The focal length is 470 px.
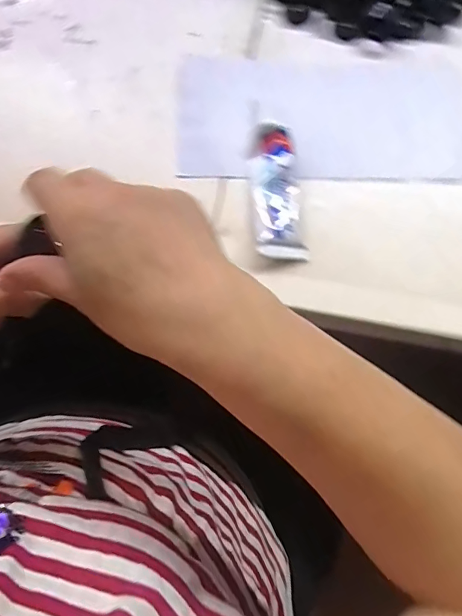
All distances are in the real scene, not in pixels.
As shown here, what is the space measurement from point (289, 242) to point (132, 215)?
15.9 centimetres

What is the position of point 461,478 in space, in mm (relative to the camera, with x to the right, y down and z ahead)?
(92, 68, 187)

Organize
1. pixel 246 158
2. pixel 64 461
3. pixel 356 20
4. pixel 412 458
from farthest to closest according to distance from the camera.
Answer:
pixel 356 20 > pixel 246 158 > pixel 64 461 > pixel 412 458

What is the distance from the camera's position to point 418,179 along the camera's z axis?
14.64 inches

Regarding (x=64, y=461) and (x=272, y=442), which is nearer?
(x=272, y=442)

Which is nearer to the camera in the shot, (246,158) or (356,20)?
(246,158)

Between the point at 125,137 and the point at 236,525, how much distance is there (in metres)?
0.328

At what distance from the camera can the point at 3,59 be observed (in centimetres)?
40.2

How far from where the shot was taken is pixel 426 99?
39.6 centimetres

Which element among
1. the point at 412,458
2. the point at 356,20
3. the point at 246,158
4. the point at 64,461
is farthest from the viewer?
the point at 356,20

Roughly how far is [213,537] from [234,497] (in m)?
0.087

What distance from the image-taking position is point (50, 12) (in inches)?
16.40

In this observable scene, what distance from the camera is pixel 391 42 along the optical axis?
1.338ft

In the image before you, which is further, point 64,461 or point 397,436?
point 64,461

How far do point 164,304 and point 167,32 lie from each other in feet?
1.053

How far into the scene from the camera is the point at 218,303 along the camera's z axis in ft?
0.644

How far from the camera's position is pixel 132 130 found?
379 mm

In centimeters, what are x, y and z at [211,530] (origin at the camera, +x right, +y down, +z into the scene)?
(-1.4, 15.7, 33.1)

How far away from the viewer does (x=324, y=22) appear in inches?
16.32

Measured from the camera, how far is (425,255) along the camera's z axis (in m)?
0.355

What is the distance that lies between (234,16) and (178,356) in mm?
356

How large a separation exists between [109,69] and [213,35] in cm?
9.5

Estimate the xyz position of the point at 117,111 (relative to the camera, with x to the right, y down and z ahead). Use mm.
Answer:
(-94, -162, 386)
